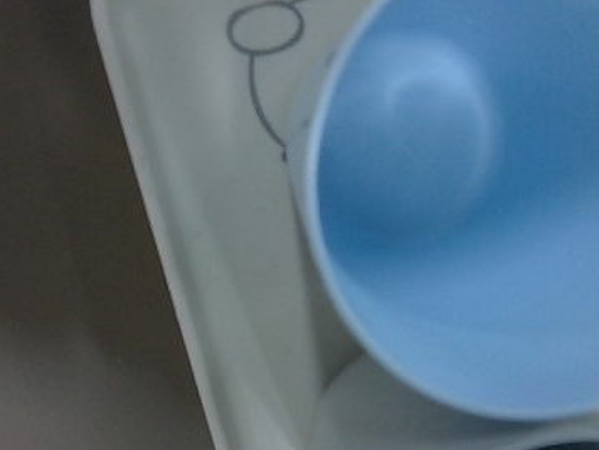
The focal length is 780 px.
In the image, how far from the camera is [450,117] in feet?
0.62

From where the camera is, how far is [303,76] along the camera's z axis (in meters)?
0.19

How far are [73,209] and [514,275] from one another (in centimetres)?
10.2

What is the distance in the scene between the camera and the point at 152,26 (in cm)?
17.9

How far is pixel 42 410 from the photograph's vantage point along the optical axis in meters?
0.19

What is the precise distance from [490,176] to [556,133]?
2.5 cm

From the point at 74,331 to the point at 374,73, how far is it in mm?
96

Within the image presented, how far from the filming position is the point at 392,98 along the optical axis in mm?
188

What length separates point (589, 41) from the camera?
0.14 metres

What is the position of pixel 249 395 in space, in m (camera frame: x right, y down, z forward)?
(-0.013, 0.044, 0.200)

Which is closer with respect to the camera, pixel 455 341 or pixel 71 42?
pixel 455 341

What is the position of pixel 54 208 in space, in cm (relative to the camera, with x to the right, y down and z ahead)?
(-5.8, -0.4, 18.4)

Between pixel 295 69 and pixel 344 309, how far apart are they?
0.09 meters

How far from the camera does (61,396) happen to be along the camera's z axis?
0.19m

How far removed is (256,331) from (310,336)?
0.01m

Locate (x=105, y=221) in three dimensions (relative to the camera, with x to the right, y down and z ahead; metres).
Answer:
(-0.047, -0.001, 0.187)

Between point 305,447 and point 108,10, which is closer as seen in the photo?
point 108,10

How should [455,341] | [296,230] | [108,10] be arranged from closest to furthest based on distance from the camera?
[455,341]
[108,10]
[296,230]

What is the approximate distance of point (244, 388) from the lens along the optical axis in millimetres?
200

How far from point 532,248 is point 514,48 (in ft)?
0.14

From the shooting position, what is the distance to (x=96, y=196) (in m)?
0.19

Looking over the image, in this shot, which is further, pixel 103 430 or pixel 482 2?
pixel 103 430

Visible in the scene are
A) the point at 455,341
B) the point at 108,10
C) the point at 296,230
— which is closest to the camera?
the point at 455,341
